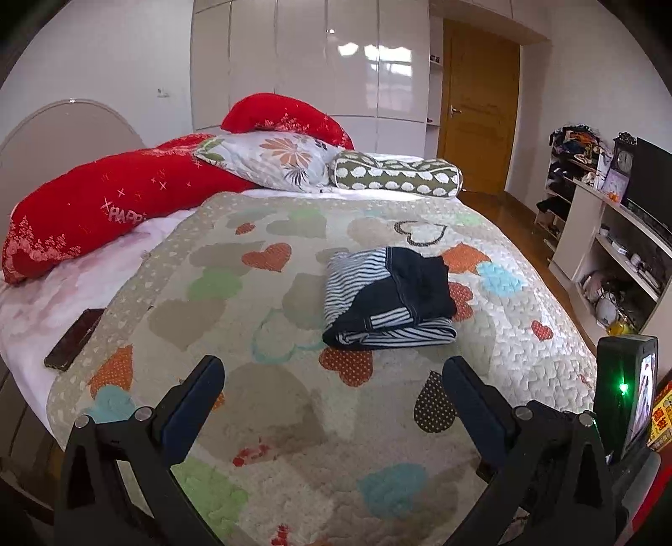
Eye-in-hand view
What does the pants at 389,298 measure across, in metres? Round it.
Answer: Approximately 0.15 metres.
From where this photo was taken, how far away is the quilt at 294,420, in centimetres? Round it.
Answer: About 21 centimetres.
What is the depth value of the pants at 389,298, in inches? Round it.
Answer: Estimated at 11 inches.
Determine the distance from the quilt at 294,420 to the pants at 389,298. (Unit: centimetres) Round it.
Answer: It's about 16 centimetres.
